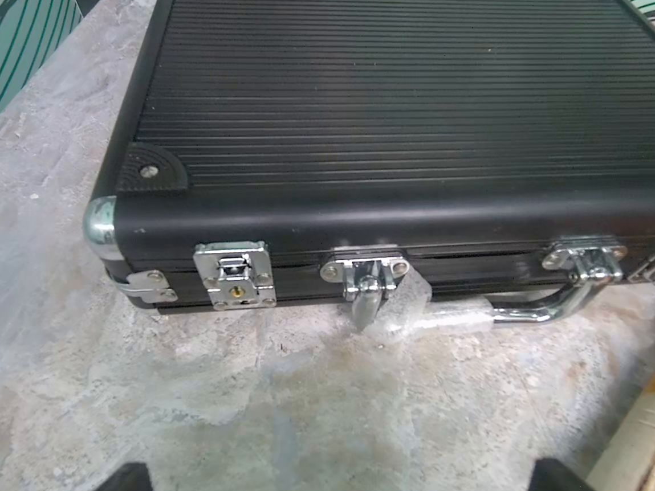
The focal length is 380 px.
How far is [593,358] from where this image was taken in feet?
0.576

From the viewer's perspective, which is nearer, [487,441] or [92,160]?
[487,441]

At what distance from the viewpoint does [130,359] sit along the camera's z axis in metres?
0.172

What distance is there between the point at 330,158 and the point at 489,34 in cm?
13.5

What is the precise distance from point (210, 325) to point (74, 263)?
8.0 cm

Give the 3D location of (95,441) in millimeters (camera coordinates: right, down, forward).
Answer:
(-91, 73, 153)

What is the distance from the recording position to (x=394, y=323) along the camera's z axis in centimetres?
16.1

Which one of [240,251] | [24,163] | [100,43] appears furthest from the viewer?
[100,43]

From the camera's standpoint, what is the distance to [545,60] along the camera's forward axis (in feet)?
0.666

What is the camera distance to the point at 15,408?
0.160m

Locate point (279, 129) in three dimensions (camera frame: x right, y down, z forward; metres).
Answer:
(-0.020, -0.045, 0.164)

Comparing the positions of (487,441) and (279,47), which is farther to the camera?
(279,47)

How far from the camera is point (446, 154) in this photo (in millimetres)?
159

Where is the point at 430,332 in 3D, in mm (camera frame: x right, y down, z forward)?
(49, 39, 179)

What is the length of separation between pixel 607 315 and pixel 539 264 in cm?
6.4

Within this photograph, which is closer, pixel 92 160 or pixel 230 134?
pixel 230 134

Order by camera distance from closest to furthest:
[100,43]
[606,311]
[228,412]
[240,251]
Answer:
[240,251] → [228,412] → [606,311] → [100,43]

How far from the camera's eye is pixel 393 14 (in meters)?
0.224

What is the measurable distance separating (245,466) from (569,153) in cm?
18.0

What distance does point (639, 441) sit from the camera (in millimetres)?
138

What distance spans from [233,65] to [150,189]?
83mm

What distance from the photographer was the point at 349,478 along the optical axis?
0.483 feet

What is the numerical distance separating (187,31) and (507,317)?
208 millimetres
